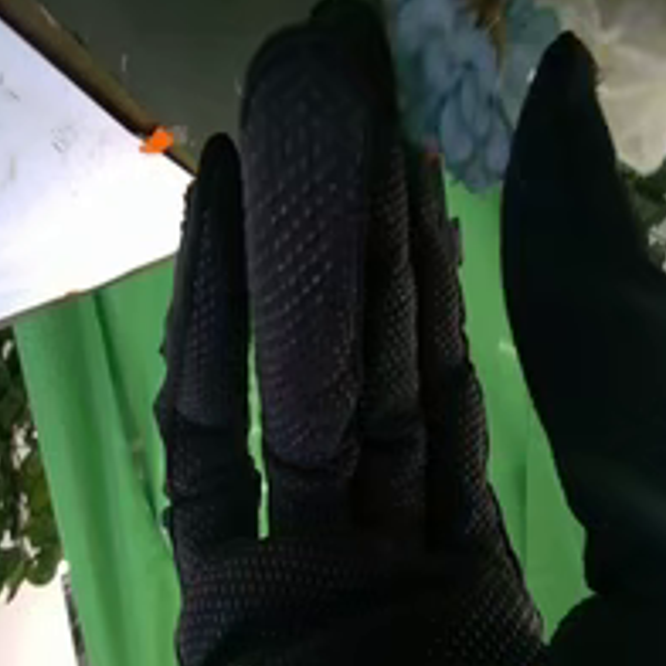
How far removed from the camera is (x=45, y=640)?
291.6 cm

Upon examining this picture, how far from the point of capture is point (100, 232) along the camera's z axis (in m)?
0.220

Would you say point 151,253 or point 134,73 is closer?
point 134,73

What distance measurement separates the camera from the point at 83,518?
124.5 centimetres

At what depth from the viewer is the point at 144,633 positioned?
4.180ft

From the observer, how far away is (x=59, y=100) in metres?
0.106

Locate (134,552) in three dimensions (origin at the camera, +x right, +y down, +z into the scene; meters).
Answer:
(-0.652, 0.405, 1.260)

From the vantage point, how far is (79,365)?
4.043 ft

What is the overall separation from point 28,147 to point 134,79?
4.3cm

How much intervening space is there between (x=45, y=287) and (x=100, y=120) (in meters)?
0.219

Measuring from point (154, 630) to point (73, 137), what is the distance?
1.394m

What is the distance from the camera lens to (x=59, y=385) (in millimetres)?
1204

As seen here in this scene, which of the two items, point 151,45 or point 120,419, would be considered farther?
point 120,419

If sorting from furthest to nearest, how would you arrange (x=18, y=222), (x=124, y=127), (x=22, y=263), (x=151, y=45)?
(x=22, y=263) → (x=18, y=222) → (x=124, y=127) → (x=151, y=45)

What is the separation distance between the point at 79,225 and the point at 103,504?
1272 mm

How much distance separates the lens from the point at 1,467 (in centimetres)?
245.2

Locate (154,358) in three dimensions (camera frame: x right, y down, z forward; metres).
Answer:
(-0.574, 0.046, 1.242)

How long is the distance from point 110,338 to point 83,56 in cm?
130.7

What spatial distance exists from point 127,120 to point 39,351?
1.348 m

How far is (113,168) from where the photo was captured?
152 millimetres

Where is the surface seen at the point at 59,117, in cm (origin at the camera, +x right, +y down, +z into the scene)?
(-7.9, -3.5, 11.2)

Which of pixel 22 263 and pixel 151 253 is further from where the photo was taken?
pixel 151 253

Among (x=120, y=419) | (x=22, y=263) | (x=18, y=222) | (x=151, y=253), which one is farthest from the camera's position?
(x=120, y=419)
